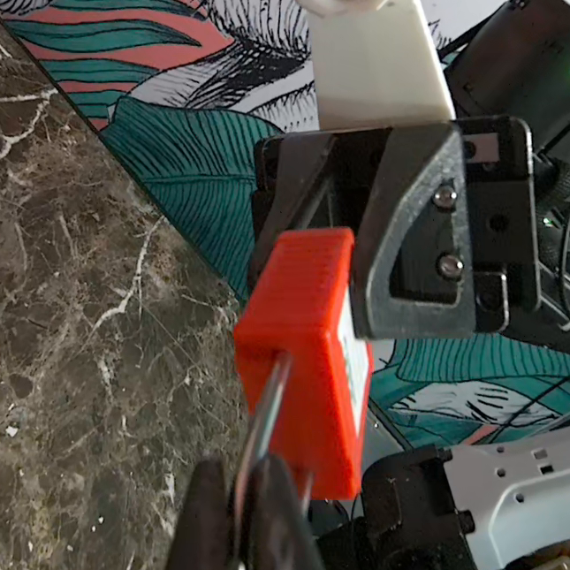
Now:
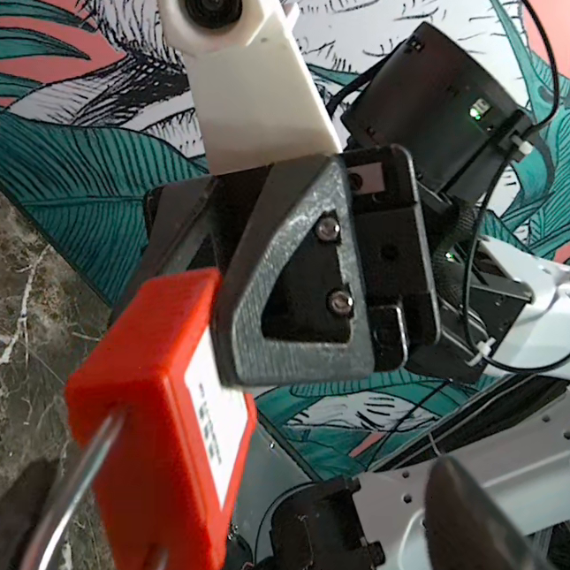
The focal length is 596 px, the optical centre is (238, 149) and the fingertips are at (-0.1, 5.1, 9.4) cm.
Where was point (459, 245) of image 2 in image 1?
[557, 209]
